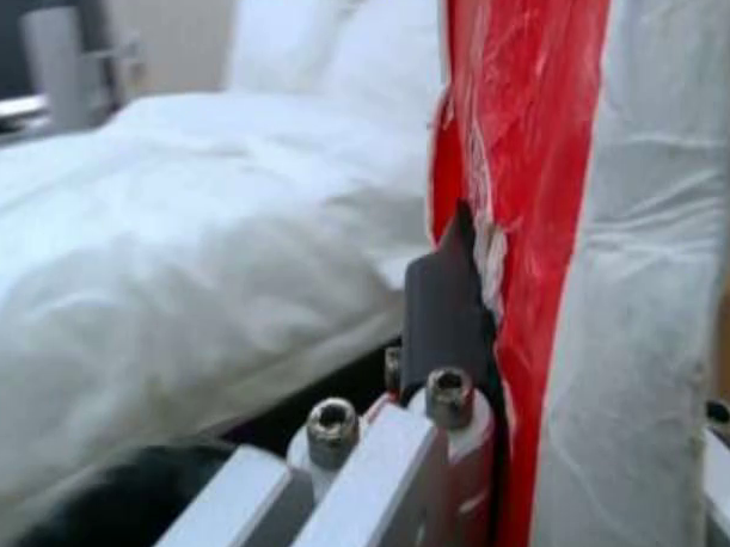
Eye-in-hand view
Between the spot at (171, 161) and the spot at (93, 423), which is further from where the shot was taken?
spot at (171, 161)
Say whether the spot at (402, 30) is located less than 1.9ft from the camera that shot this.
no
How much distance separates the camera from the spot at (54, 117) (feet)?
15.2
How far is the spot at (171, 161) located from the spot at (369, 63) (feet)?
1.5
Determine whether the spot at (263, 26) or the spot at (419, 18) is closer to the camera.
spot at (419, 18)
